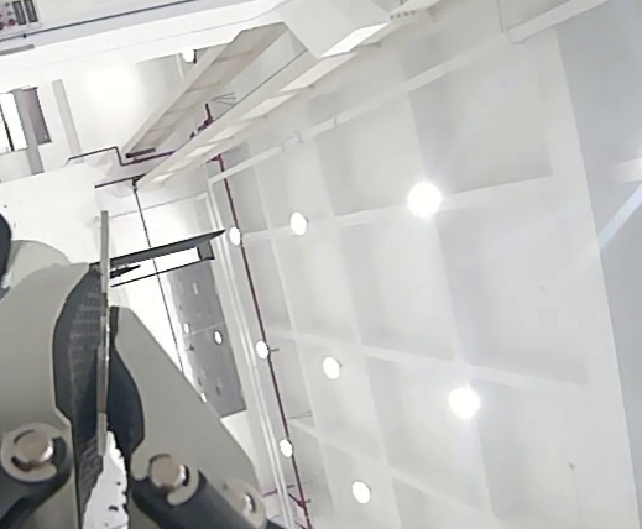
1. What's the front-to-back distance from the spot at (x=589, y=429) to the spot at (x=259, y=314), relative to the camera? Answer in a sentence.
Depth difference is 2.77 metres.
2. Could you check if the spot at (x=520, y=103) is closer to the camera than 6 metres?
yes
3. Report the point-to-point distance between the spot at (x=523, y=208) and the spot at (x=553, y=354). Tell me briefly.
Somewhere around 0.83 metres.
4. Less than 2 metres from the camera: is that where the spot at (x=612, y=452) is?
no
5. Tell me how far into the scene the spot at (x=553, y=354) sits, measured from the camera. Tell me briefly.
About 3.83 metres from the camera.
6. For this image, determine the depth of the spot at (x=523, y=208). Answer in a sentence.
It's 3.81 metres away.
7. Where along the depth axis is the spot at (x=552, y=19), counting from the camera? Tell me briefly.
Somewhere near 3.48 metres.
